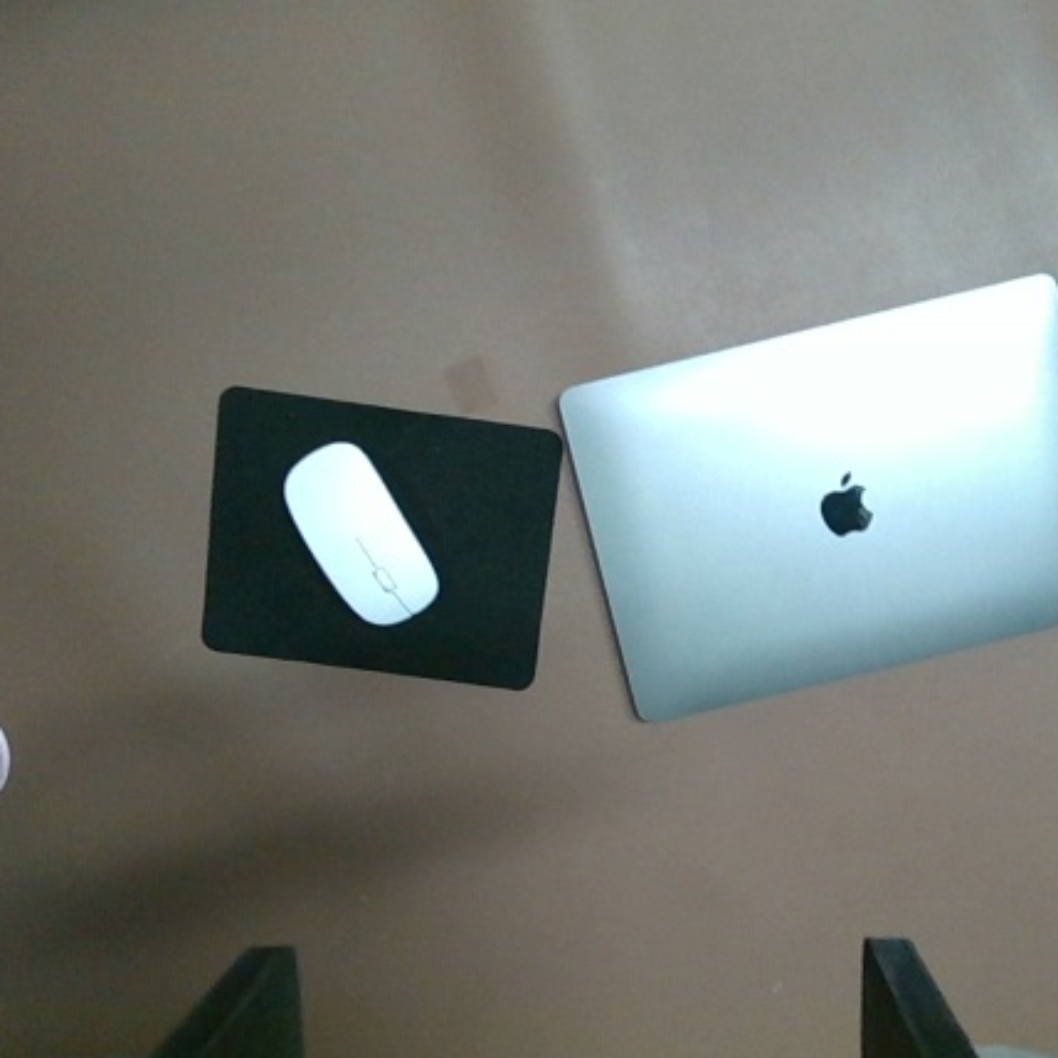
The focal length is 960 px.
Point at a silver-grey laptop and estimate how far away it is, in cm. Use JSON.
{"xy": [844, 499], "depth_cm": 57.9}
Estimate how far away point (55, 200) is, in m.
0.548
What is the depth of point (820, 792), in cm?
61.5
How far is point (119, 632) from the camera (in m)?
0.588
